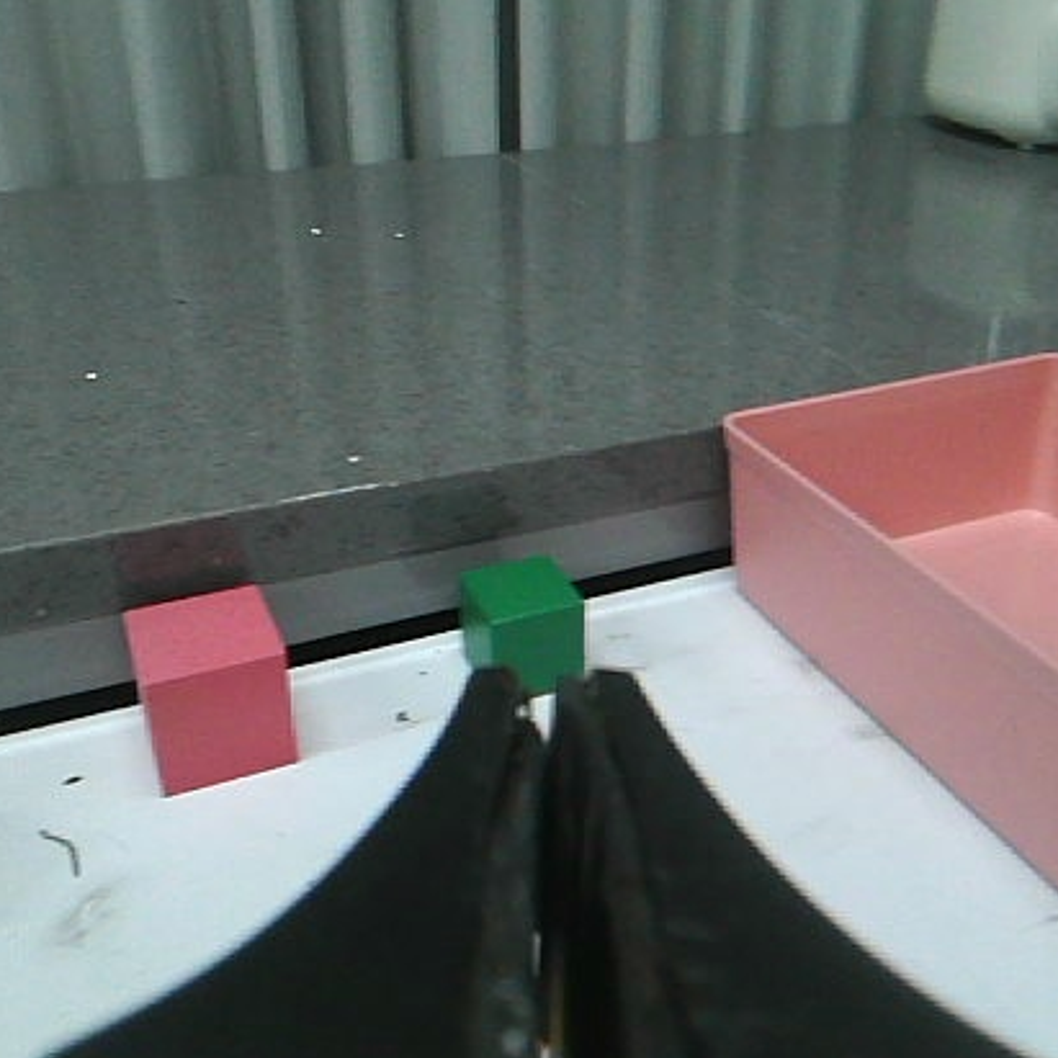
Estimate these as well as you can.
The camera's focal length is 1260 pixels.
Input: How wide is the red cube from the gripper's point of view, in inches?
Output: around 2.3 in
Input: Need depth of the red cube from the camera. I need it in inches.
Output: around 21.3 in
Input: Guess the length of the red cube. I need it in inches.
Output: around 3.2 in
